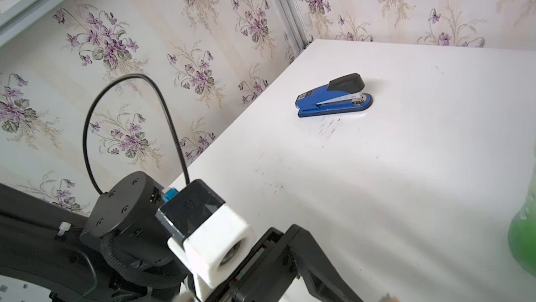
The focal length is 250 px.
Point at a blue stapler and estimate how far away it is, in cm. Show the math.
Location: (340, 96)
Edges: (296, 107), (361, 90)
Apparent span = √((361 − 296)² + (107 − 90)²) = 67 px
Actual span ≈ 13.7 cm
Depth = focal length × actual span / apparent span = 250 × 13.7 / 67 = 51.1 cm
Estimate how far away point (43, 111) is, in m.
0.518
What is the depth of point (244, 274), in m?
0.191
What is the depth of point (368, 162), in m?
0.406
